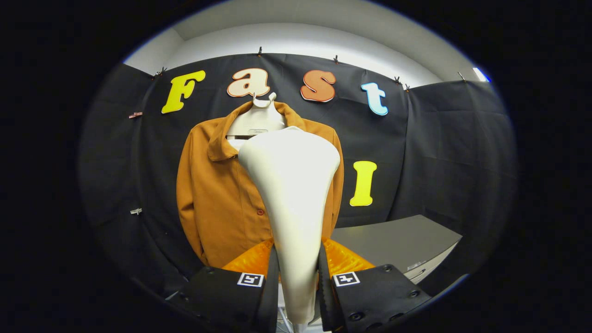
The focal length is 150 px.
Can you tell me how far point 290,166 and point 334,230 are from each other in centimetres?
45.0

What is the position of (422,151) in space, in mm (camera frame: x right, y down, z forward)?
(860, -168, 788)

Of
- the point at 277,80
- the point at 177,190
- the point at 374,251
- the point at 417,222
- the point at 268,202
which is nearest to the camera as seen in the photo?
the point at 268,202

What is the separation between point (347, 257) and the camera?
9.2cm

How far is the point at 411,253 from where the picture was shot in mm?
289

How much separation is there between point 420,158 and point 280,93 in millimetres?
1019

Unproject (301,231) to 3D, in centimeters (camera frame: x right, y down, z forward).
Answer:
(0.2, 4.9, 10.2)

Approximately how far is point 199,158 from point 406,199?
3.922 ft

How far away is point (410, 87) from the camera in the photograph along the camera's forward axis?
0.85 metres

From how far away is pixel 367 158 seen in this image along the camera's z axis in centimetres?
84.8

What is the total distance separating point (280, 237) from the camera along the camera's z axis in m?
0.10

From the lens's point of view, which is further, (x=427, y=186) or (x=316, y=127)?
(x=427, y=186)

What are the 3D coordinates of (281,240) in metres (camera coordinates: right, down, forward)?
(-0.013, 0.058, 0.102)

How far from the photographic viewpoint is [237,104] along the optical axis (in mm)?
649

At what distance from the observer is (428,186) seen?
756 millimetres

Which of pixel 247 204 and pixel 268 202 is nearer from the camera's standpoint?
pixel 268 202

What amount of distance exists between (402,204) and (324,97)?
0.98m

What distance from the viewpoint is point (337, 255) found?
9.7cm

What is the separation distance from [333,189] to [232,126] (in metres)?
0.30

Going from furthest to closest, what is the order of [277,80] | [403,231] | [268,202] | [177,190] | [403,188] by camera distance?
[403,188]
[277,80]
[403,231]
[177,190]
[268,202]

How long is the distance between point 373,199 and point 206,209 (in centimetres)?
92.1

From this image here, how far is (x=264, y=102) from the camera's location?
34.2 centimetres

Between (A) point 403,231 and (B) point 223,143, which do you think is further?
(A) point 403,231
